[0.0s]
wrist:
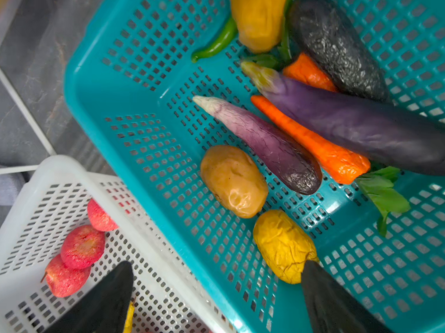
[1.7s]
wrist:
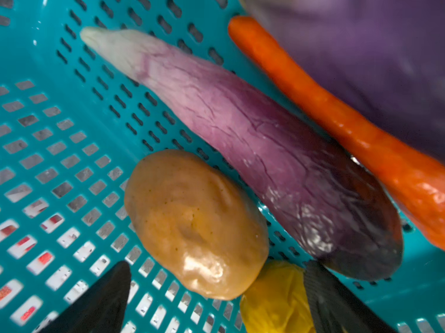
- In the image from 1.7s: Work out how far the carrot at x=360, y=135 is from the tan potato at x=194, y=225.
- The carrot at x=360, y=135 and the tan potato at x=194, y=225 are 3.0 inches apart.
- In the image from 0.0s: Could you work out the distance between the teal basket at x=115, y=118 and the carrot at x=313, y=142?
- The Euclidean distance from the teal basket at x=115, y=118 to the carrot at x=313, y=142 measures 8.2 inches.
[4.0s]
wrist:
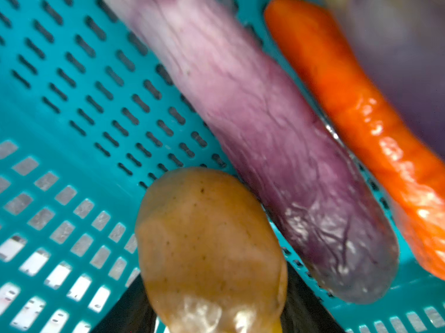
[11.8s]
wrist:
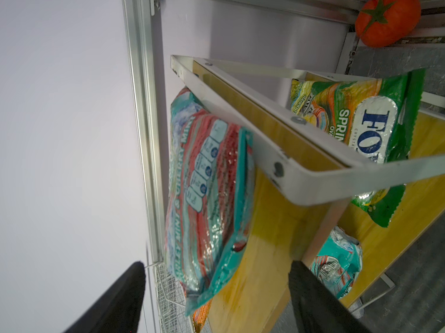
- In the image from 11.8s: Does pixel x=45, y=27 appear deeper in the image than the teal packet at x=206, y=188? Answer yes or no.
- Yes
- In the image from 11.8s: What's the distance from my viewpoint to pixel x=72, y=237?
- The picture puts pixel x=72, y=237 at a depth of 13.3 inches.
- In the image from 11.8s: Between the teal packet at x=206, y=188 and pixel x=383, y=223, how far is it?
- Going straight from pixel x=383, y=223 to the teal packet at x=206, y=188 covers 7.9 inches.
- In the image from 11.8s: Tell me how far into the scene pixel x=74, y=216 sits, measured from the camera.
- The range from the camera to pixel x=74, y=216 is 12.7 inches.
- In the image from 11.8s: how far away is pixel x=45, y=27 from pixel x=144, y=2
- The actual distance between pixel x=144, y=2 and pixel x=45, y=27 is close to 4.6 inches.
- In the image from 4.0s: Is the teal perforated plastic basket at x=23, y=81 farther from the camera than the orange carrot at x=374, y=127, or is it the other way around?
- Looking at the teal perforated plastic basket at x=23, y=81 and the orange carrot at x=374, y=127, the one further back is the teal perforated plastic basket.
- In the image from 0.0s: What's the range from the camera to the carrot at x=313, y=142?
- The carrot at x=313, y=142 has a depth from the camera of 8.2 inches.
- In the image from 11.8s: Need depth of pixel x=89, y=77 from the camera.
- The distance between the camera and pixel x=89, y=77 comes out to 10.0 inches.
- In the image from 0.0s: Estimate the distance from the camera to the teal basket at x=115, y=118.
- Looking through the camera, the teal basket at x=115, y=118 is about 8.0 inches away.
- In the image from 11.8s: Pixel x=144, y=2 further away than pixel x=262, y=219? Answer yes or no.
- Yes
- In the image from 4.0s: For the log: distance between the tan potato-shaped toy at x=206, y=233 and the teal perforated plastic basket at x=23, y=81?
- From the tan potato-shaped toy at x=206, y=233 to the teal perforated plastic basket at x=23, y=81 it is 4.4 inches.
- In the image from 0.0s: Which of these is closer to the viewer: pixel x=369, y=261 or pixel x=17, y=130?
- Between pixel x=17, y=130 and pixel x=369, y=261, the nearer to the camera turns out to be pixel x=369, y=261.
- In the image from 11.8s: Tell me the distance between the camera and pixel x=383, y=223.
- From the lens, pixel x=383, y=223 is about 7.8 inches away.
